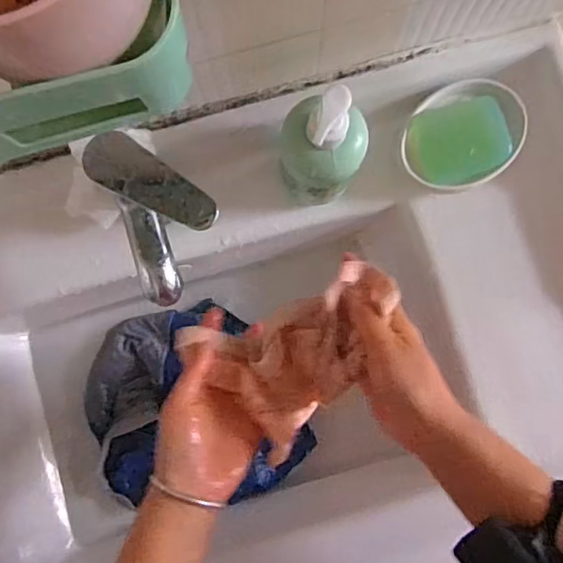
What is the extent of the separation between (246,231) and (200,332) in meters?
0.14

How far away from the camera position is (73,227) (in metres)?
0.52

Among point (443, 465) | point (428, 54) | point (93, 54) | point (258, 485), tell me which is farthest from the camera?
point (258, 485)

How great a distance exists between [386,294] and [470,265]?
0.504 feet

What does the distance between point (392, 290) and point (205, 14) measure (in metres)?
0.24

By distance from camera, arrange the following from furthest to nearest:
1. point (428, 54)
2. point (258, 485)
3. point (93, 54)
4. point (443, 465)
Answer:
point (258, 485) > point (428, 54) > point (443, 465) > point (93, 54)

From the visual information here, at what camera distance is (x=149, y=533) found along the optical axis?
0.40m

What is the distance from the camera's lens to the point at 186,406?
17.03 inches

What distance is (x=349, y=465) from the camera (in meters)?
0.62

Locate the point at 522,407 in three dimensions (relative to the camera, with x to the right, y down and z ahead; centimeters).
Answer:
(23.1, 12.1, 53.4)

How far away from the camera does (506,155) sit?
51.8 centimetres

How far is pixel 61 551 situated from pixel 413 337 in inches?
17.22

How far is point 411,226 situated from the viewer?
0.56 m

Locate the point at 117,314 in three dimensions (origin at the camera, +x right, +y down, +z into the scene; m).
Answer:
(-0.184, 0.037, 0.617)

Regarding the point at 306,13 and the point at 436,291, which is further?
the point at 436,291

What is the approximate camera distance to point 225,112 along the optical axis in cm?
51.4

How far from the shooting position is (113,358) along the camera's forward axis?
621mm

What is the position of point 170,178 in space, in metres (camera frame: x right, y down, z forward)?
(-0.078, -0.072, 0.386)

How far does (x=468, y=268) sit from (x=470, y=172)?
0.302 feet

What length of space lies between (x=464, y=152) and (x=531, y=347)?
0.20 metres

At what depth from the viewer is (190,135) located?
519 millimetres

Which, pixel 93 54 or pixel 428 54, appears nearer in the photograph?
pixel 93 54

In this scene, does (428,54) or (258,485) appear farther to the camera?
(258,485)
